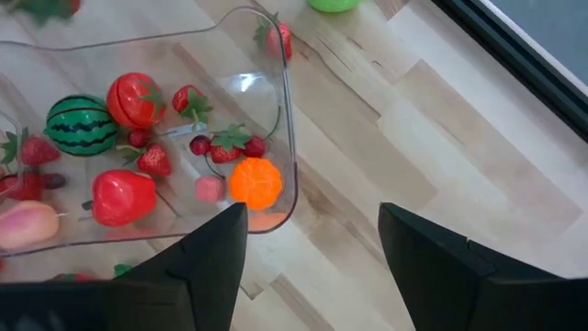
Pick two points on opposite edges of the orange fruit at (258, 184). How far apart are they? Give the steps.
True size ≈ 4.9 cm
Opposite edges: (233, 172), (279, 194)
Size in the image = sqrt((279 - 233)^2 + (194 - 172)^2) = 51 px
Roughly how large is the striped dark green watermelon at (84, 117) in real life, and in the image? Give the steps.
True size ≈ 5.9 cm
Opposite edges: (76, 155), (89, 96)
Size in the image = sqrt((89 - 76)^2 + (155 - 96)^2) = 60 px
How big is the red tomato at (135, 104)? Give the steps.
True size ≈ 5.4 cm
Opposite edges: (135, 73), (135, 129)
Size in the image = 129 - 73 = 56 px
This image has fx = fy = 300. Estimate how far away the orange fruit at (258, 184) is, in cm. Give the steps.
Distance = focal length * true size / size in the image = 300 * 4.9 / 51 = 28.8 cm
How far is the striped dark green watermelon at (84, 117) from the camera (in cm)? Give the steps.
Distance = focal length * true size / size in the image = 300 * 5.9 / 60 = 29.5 cm
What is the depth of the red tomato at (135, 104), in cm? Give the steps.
Distance = focal length * true size / size in the image = 300 * 5.4 / 56 = 28.9 cm
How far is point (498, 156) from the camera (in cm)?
30.6
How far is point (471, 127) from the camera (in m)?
0.310
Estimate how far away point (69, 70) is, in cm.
34.5
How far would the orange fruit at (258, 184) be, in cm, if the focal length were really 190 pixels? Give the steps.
Distance = focal length * true size / size in the image = 190 * 4.9 / 51 = 18.3 cm
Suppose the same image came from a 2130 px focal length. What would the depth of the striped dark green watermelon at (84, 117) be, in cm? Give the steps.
Distance = focal length * true size / size in the image = 2130 * 5.9 / 60 = 209.4 cm
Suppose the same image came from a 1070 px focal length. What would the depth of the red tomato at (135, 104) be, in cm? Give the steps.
Distance = focal length * true size / size in the image = 1070 * 5.4 / 56 = 103.2 cm
